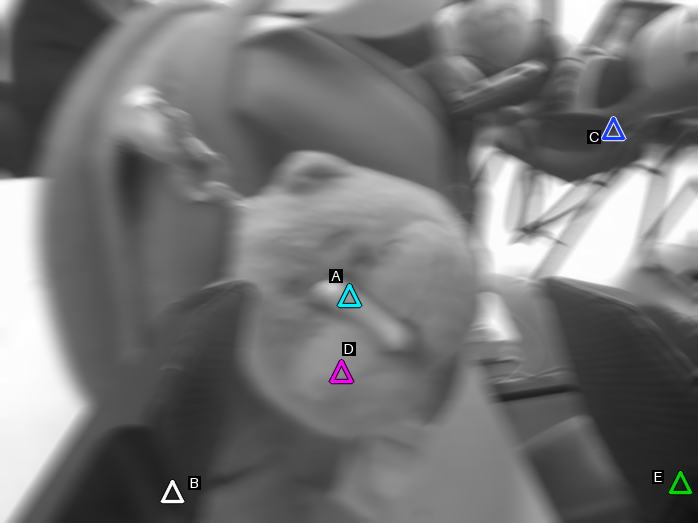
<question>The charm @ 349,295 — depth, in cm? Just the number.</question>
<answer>10.4</answer>
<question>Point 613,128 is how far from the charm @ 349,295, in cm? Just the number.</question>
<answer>32.7</answer>
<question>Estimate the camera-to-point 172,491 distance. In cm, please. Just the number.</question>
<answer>6.0</answer>
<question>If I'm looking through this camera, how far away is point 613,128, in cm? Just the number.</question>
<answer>33.1</answer>
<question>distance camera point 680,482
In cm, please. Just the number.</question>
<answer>6.3</answer>
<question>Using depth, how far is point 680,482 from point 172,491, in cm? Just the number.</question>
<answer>7.4</answer>
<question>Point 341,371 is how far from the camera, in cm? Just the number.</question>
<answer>10.5</answer>
